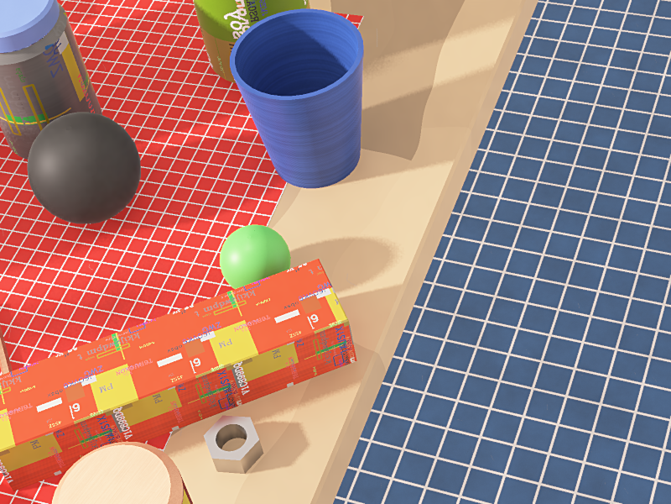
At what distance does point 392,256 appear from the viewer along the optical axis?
739 millimetres

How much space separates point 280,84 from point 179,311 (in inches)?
6.85

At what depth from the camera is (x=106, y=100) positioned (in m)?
0.858

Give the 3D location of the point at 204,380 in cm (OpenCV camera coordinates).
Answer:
(-6.7, 6.5, 66.0)

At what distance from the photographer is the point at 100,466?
51.4 cm

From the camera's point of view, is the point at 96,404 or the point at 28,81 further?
the point at 28,81

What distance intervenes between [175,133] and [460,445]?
78.8 centimetres

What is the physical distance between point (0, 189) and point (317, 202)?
0.675 ft

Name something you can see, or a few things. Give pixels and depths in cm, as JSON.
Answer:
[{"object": "nut", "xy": [228, 433], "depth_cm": 66.9}, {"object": "cup", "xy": [302, 65], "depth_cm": 78.2}]

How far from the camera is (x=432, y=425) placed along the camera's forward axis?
153.5 cm

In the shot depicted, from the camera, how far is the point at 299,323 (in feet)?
2.195

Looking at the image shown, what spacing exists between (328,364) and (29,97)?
253 millimetres

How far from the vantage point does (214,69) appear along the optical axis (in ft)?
2.793

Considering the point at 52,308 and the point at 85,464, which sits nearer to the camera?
the point at 85,464

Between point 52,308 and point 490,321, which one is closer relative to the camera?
point 52,308

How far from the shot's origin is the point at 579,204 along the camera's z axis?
1.727m

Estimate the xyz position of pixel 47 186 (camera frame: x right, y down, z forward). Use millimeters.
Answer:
(-166, -38, 744)

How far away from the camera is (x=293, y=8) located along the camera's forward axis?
0.809 m
